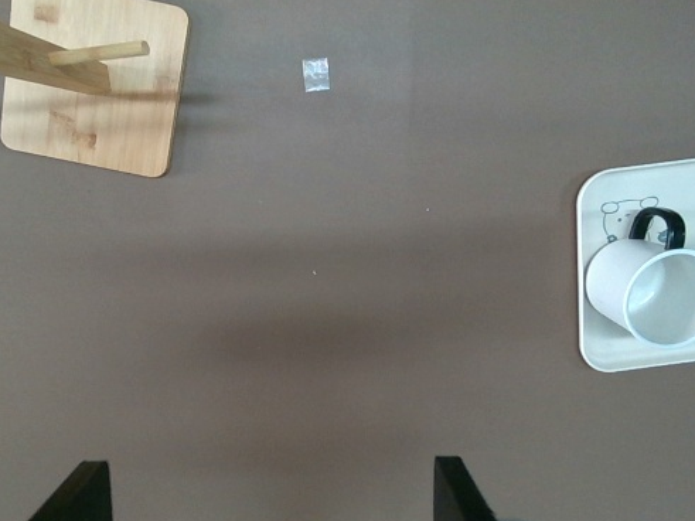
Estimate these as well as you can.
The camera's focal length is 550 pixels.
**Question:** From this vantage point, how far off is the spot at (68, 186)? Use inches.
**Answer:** It's 20.7 in away.

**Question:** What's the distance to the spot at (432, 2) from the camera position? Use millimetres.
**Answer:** About 523 mm.

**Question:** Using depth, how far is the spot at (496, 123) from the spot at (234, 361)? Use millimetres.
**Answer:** Approximately 361 mm.

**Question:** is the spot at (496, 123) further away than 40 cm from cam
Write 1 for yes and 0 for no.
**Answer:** 1

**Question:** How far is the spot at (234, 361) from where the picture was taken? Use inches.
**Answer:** Around 22.7 in.

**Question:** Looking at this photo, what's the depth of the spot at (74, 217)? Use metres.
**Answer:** Maybe 0.531 m.

